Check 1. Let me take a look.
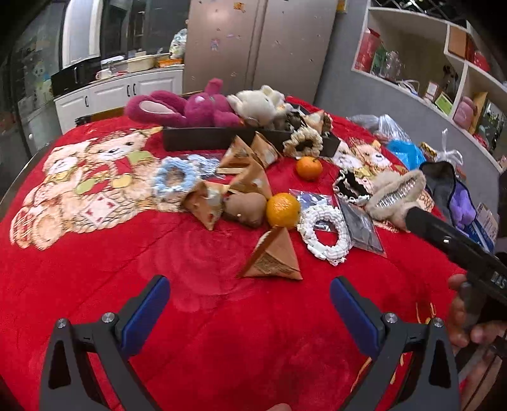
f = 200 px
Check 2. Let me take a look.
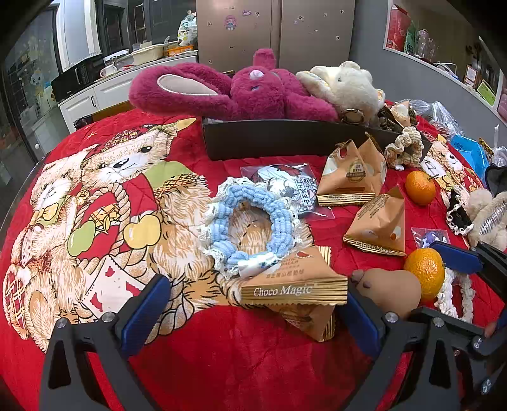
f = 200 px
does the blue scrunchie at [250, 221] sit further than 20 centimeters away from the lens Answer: No.
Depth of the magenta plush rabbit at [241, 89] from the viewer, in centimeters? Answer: 16.6 centimeters.
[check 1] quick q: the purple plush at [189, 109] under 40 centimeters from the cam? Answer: Yes.
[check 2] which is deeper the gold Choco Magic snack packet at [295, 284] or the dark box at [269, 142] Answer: The dark box.
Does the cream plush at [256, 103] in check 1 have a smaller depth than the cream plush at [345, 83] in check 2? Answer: No.
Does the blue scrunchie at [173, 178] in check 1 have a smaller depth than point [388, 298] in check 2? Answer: No.
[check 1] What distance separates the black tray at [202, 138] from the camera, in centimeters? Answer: 27.8 centimeters.
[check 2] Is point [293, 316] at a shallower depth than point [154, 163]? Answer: Yes.
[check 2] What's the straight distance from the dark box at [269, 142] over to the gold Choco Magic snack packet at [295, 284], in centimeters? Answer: 13.3 centimeters.
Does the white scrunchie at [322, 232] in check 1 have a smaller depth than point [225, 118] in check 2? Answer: No.
